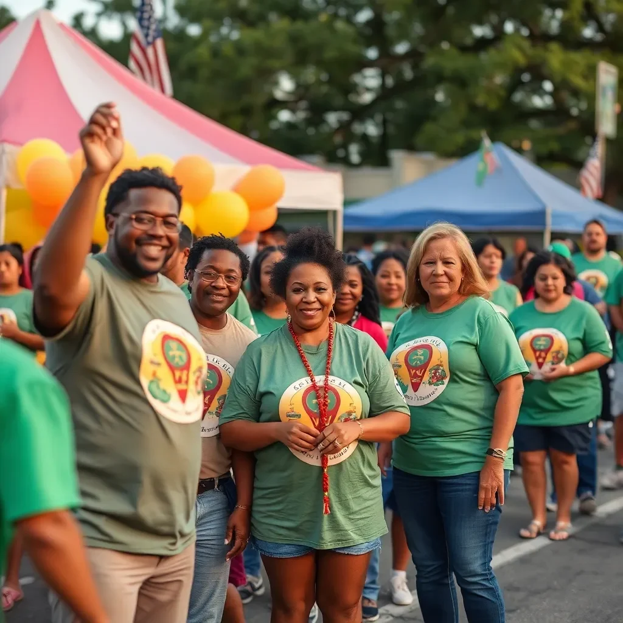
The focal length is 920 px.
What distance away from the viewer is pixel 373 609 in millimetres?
4699

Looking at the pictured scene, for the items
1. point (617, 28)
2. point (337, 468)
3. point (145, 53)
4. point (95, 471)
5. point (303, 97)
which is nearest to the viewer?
point (95, 471)

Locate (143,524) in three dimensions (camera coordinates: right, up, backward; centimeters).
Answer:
(-45, -57, -244)

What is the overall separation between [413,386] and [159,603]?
1563 millimetres

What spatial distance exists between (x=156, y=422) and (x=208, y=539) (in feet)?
3.76

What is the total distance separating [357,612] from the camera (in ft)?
11.1

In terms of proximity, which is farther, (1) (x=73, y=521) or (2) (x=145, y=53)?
(2) (x=145, y=53)

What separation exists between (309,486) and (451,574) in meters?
0.96

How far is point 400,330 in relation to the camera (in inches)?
160

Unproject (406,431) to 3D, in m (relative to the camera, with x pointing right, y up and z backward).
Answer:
(0.36, -0.45, -3.42)

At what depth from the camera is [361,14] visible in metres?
27.4

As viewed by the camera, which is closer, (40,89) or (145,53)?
(40,89)

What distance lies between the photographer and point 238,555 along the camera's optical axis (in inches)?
152

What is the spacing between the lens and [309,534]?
3.28 metres

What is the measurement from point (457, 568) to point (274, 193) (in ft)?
16.3

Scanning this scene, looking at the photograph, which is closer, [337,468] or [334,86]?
[337,468]

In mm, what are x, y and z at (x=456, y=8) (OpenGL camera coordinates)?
(3965, 8270, -25016)

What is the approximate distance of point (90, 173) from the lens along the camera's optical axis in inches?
84.7

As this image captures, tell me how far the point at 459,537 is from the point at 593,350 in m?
2.76

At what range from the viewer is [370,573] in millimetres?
4781

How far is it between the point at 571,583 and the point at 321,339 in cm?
269

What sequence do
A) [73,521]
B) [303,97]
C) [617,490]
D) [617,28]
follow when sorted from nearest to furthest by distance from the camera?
[73,521] < [617,490] < [617,28] < [303,97]

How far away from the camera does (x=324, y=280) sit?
342cm
